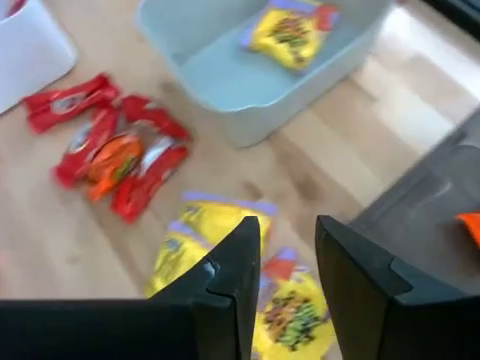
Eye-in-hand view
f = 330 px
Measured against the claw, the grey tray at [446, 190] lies right.
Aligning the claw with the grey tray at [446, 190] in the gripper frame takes 146 millimetres to the right and 53 millimetres down.
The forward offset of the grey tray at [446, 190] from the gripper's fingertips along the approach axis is 162 millimetres.
